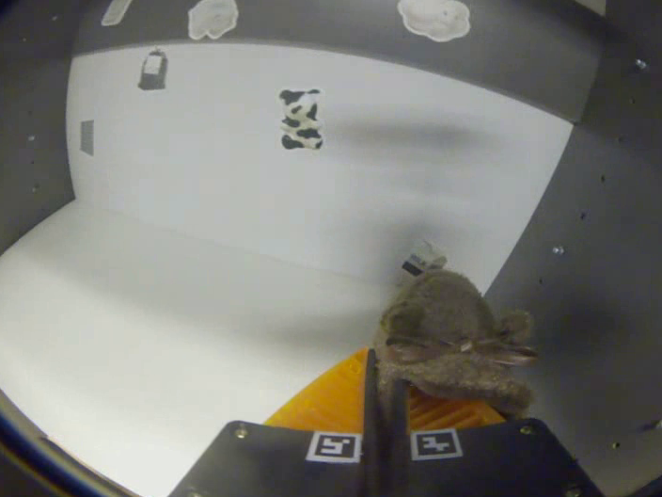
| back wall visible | yes |
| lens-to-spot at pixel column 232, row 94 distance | 193 mm |
